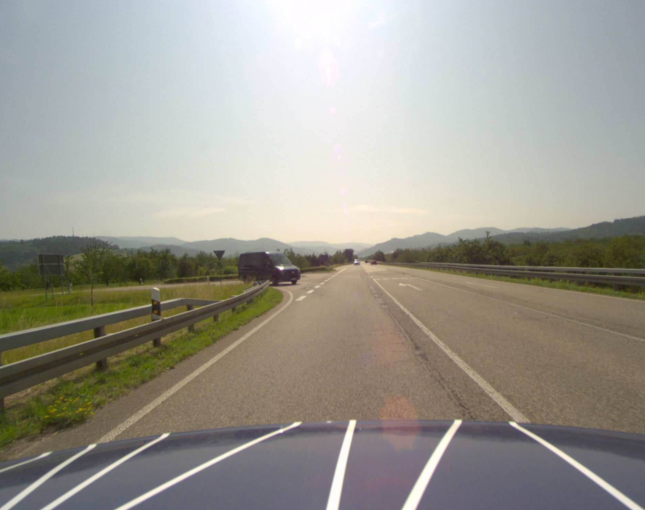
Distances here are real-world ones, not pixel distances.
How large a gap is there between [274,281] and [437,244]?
42051 mm

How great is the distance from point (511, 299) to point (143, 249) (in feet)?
232

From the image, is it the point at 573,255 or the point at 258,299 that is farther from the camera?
the point at 573,255

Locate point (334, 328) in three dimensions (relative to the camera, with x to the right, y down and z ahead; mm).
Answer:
(351, 1845, 7801)

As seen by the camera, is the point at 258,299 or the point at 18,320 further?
the point at 18,320

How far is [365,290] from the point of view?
639 inches

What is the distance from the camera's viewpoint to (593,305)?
881 centimetres

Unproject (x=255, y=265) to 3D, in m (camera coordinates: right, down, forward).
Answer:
(-4.89, 0.79, 24.34)

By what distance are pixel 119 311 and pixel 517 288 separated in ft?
70.1

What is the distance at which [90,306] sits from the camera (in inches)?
869

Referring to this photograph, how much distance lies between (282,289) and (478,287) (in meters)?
11.5

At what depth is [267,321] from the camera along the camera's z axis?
30.3 ft

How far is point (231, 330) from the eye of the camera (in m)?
7.99

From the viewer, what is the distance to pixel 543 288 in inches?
539

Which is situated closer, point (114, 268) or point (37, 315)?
point (37, 315)

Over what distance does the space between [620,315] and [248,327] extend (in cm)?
958

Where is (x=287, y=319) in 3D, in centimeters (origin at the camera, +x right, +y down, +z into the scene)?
(-100, 193, 943)

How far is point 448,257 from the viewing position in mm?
46191

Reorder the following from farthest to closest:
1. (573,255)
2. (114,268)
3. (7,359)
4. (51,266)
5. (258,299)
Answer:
(114,268) → (573,255) → (51,266) → (258,299) → (7,359)

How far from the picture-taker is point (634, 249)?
26826mm

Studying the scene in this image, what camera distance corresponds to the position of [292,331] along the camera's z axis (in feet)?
25.2

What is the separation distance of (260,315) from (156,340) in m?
4.38

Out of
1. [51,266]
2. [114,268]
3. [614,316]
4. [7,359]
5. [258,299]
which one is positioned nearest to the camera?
[7,359]
